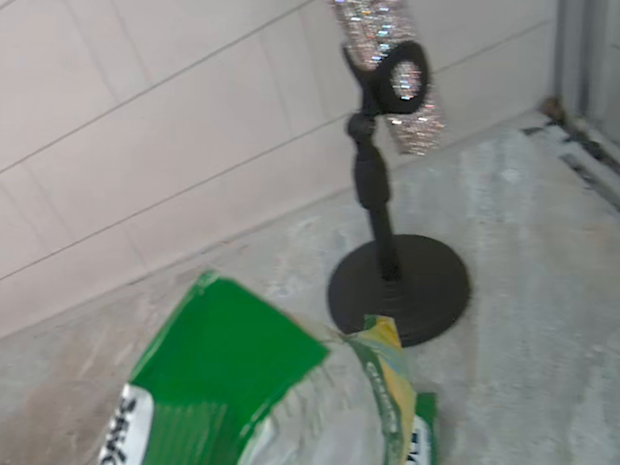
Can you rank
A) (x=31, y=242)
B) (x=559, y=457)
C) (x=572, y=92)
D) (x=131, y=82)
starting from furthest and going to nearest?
(x=572, y=92), (x=31, y=242), (x=131, y=82), (x=559, y=457)

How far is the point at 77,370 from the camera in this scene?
56.7 cm

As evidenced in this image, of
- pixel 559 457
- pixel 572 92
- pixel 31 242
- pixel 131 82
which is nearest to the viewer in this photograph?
pixel 559 457

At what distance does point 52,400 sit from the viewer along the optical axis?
545 mm

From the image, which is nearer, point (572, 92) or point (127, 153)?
point (127, 153)

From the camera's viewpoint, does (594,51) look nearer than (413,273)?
No

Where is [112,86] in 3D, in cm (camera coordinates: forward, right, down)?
(52.7, -19.1, -13.8)

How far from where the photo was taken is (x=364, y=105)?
421 millimetres

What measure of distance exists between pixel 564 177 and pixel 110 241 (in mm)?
443

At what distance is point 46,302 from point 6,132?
0.24 metres

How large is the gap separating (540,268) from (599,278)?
36 mm

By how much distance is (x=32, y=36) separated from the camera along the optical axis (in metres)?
0.47

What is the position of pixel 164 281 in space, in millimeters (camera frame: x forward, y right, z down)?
(633, -168, 54)

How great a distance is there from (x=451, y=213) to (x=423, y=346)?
5.70 inches

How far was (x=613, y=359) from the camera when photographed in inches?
18.54

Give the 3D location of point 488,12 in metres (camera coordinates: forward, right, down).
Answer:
(0.615, 0.144, -0.182)

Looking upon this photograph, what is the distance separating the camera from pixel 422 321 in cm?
50.6

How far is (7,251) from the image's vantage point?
1.942 ft

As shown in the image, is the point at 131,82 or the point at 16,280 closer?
the point at 131,82

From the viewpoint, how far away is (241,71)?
56.6 centimetres

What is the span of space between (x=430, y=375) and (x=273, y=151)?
0.893 feet

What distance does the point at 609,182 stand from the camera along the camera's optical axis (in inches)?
23.80

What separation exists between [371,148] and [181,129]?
22.4 centimetres
